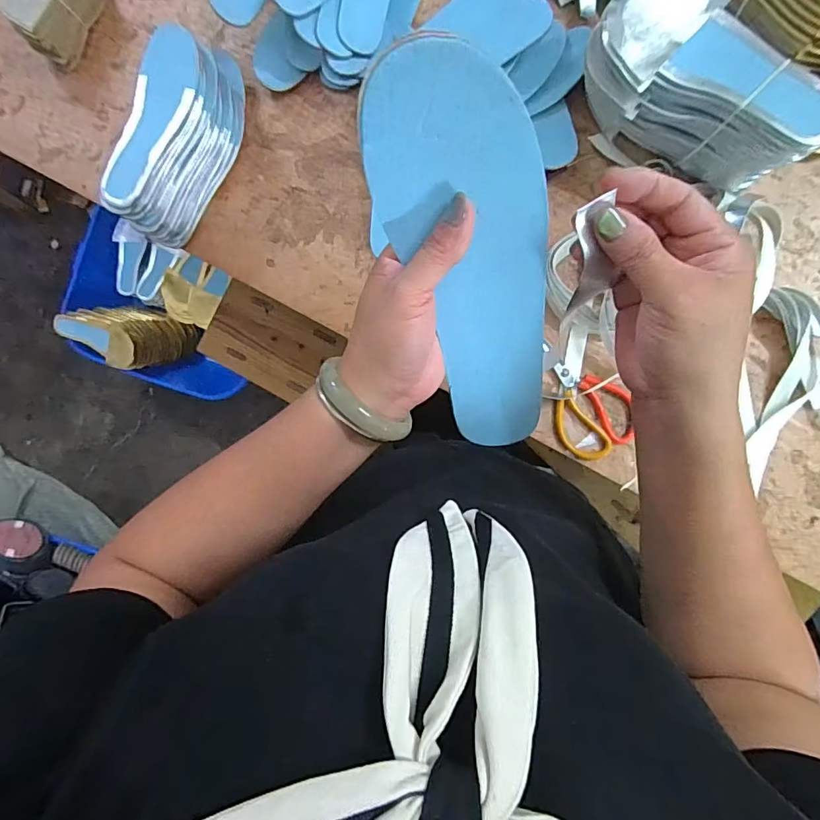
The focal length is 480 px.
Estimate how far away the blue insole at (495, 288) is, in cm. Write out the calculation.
Endpoints: (437, 32), (478, 444)
True size: about 24.5 cm
Size in pixels = sqrt((478 - 437)^2 + (444 - 32)^2) = 414 px
Depth = focal length * true size / size in pixels = 480 * 24.5 / 414 = 28.4 cm
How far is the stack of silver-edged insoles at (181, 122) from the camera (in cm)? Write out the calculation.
Endpoints: (220, 49), (154, 243)
True size: about 29.0 cm
Size in pixels = sqrt((220 - 154)^2 + (243 - 49)^2) = 205 px
Depth = focal length * true size / size in pixels = 480 * 29.0 / 205 = 67.9 cm
